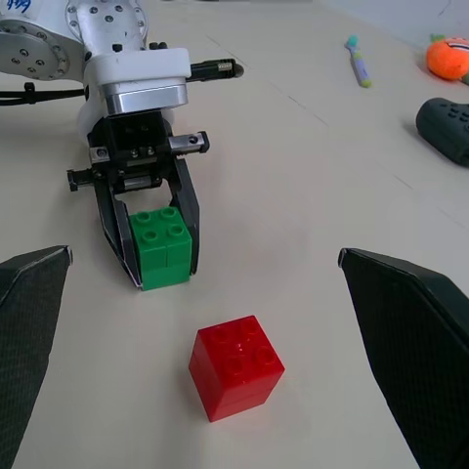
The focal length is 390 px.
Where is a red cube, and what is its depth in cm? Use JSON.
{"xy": [234, 367], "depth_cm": 16.8}
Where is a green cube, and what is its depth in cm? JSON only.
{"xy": [162, 242], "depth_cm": 21.8}
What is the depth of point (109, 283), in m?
0.24
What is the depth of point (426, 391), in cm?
6.7
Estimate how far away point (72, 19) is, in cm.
24.6
